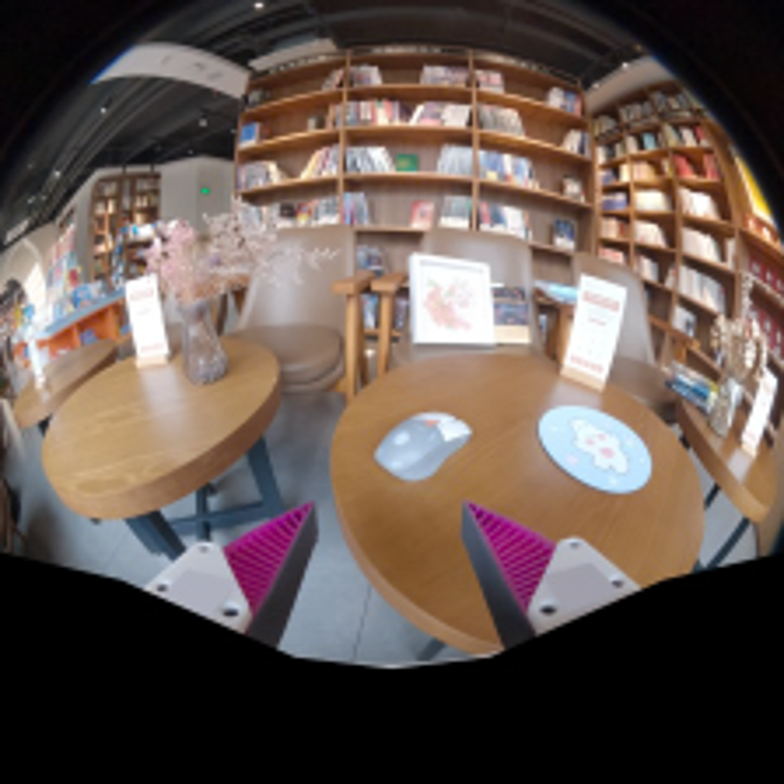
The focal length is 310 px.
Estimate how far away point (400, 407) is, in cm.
44.9
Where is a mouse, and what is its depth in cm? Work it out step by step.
Location: (421, 446)
Opposite edges: (403, 424), (440, 461)
Span in the image = sqrt((440 - 403)^2 + (461 - 424)^2) = 52 px
Real span ≈ 5.9 cm
Depth = focal length * real span / span in the image = 310 * 5.9 / 52 = 35.2 cm
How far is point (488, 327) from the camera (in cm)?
97.1
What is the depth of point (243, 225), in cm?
38.5
